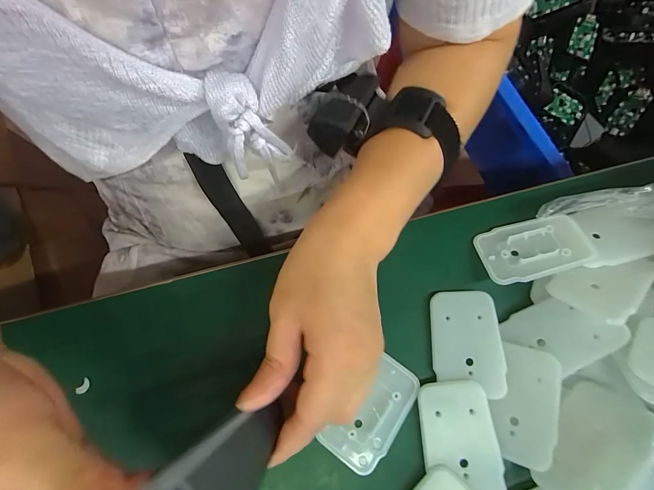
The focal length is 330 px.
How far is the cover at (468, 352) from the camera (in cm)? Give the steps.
Edge pixels: (487, 293), (487, 398)
Actual size ~ 7.0 cm
Size in the image = 398 - 293 = 105 px
Depth = focal length * actual size / size in the image = 330 * 7.0 / 105 = 22.0 cm
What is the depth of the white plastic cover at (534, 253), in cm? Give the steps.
Edge pixels: (482, 264), (584, 233)
Actual size ~ 7.4 cm
Size in the image = sqrt((584 - 482)**2 + (264 - 233)**2) = 107 px
Depth = focal length * actual size / size in the image = 330 * 7.4 / 107 = 22.8 cm
